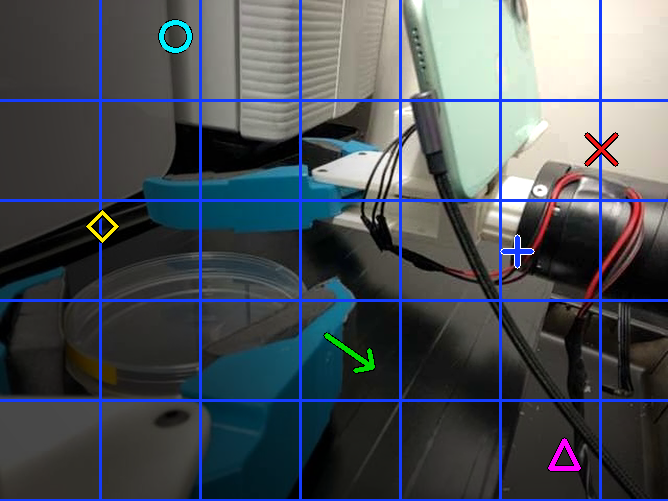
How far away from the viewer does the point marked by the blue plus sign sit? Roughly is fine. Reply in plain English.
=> From the viewpoint of this photo, the point marked by the blue plus sign is 9 in away.
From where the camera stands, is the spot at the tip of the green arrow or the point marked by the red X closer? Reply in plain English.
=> Between the spot at the tip of the green arrow and the point marked by the red X, the lens is nearest to the spot at the tip of the green arrow.
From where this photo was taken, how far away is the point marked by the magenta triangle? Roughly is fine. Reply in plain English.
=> The point marked by the magenta triangle lies at roughly 16 in from the camera.
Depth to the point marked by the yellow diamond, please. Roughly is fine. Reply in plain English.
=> The distance between the camera and the point marked by the yellow diamond comes out to 13 in.
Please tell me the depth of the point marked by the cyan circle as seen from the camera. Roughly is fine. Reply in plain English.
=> Seen from the camera, the point marked by the cyan circle lies at a depth of 15 in.
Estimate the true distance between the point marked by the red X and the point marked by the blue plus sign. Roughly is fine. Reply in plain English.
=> A straight line from the point marked by the red X to the point marked by the blue plus sign would be 18 in long.
